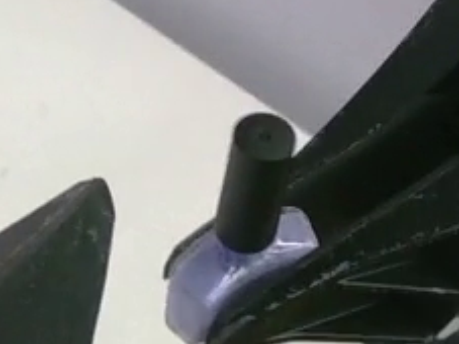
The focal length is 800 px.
The real width of the black cap at 251,199 is roughly 0.014 m.
The black cap at 251,199 lies at a distance from the purple bottle at 255,239 of about 0.016 m.
